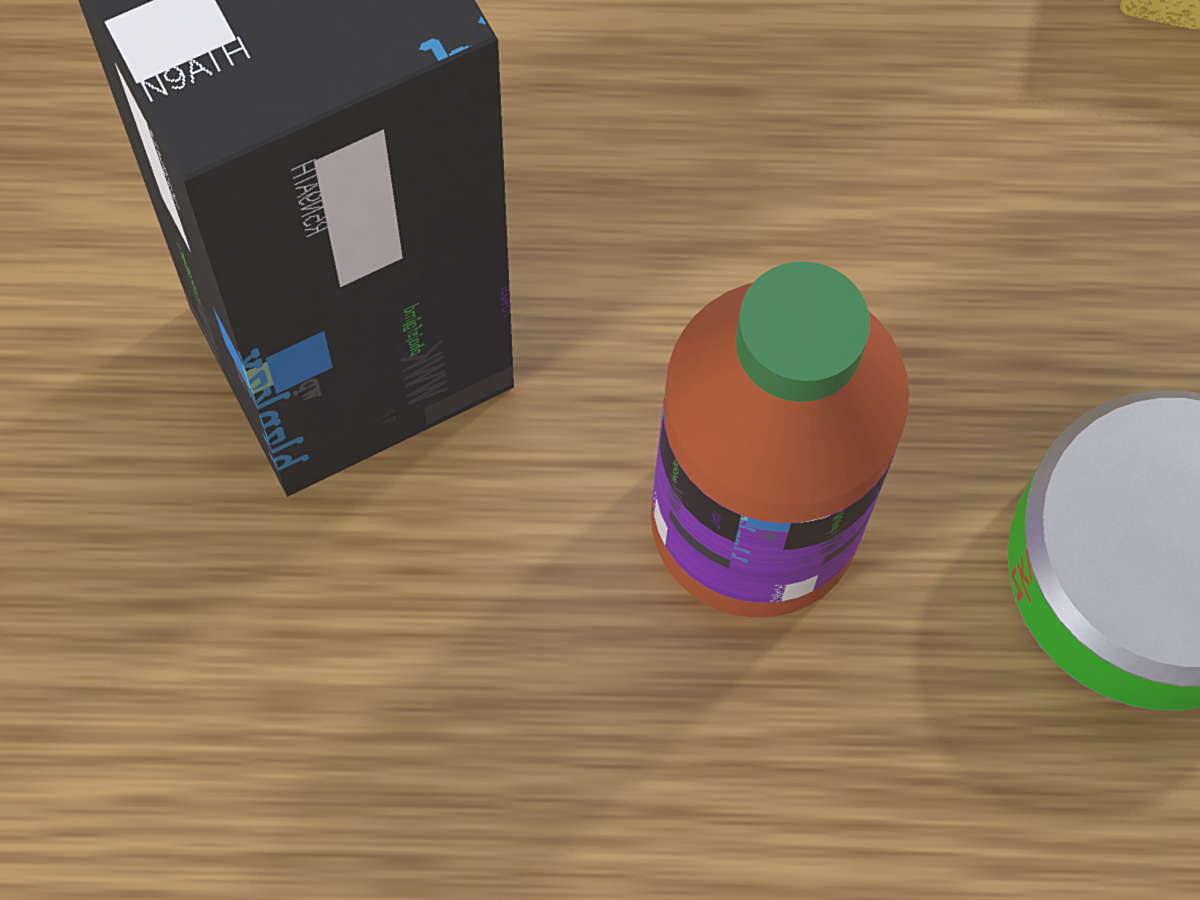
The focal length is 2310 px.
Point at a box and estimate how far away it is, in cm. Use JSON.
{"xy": [326, 207], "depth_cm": 51.8}
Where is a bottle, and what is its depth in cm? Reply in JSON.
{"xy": [775, 440], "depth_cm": 54.9}
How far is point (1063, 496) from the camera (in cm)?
62.8
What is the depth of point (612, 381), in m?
0.68
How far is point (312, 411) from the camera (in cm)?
61.5
